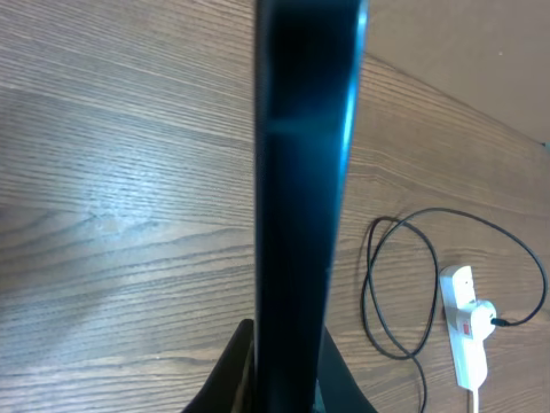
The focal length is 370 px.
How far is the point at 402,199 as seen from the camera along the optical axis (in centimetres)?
55.2

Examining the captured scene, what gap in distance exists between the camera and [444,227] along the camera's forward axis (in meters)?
0.614

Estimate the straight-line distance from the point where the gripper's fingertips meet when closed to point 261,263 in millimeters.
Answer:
49

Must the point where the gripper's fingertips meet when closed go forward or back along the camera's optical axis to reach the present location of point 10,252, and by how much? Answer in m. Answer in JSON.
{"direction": "forward", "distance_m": 0.178}

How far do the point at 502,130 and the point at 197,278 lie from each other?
696 millimetres

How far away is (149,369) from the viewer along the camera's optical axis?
1.086 ft

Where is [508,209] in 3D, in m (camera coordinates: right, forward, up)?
(0.469, 0.754, -0.006)

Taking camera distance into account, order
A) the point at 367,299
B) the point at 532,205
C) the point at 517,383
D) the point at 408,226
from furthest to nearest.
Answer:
the point at 532,205 → the point at 517,383 → the point at 408,226 → the point at 367,299

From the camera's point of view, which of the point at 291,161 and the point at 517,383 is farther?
the point at 517,383

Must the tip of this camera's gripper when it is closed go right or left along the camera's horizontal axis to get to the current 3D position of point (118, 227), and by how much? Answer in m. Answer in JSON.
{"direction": "left", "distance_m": 0.133}

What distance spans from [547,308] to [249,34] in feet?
2.976

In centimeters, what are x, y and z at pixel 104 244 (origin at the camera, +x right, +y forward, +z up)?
(-14.4, 31.2, -3.2)

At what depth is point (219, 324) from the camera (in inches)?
14.68

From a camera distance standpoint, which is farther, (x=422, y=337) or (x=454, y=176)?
(x=454, y=176)

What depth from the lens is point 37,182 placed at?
0.934ft

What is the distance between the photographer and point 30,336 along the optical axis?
279 millimetres

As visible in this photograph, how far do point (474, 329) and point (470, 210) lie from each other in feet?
0.689

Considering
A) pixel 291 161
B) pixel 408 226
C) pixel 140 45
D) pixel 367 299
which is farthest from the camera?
pixel 408 226

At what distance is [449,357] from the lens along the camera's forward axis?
615 mm

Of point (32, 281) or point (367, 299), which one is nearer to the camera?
point (32, 281)

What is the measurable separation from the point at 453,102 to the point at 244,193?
45.0cm

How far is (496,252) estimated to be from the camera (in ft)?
2.370

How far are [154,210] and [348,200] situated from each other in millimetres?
253

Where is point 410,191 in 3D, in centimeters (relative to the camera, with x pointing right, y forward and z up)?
(20.4, 56.4, 2.3)

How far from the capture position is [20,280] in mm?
276

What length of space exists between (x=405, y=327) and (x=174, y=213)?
1.268 feet

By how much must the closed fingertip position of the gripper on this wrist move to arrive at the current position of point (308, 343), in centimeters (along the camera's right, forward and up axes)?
(0.8, -3.5, 1.2)
